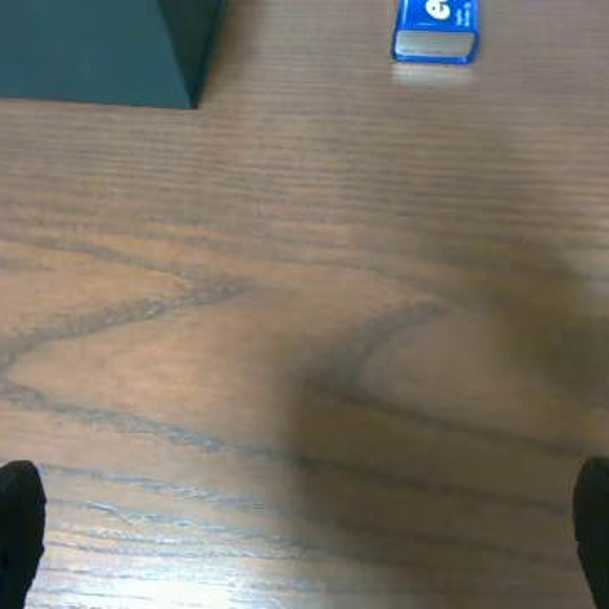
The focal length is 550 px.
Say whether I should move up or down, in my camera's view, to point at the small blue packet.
Up
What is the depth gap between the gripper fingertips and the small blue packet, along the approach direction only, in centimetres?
~20.7 cm
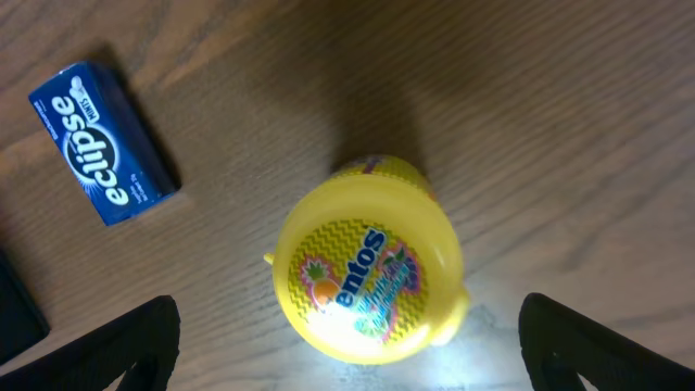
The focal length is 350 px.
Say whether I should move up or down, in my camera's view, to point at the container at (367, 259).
Up
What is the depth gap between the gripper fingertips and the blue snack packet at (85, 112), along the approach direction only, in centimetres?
~10.2 cm
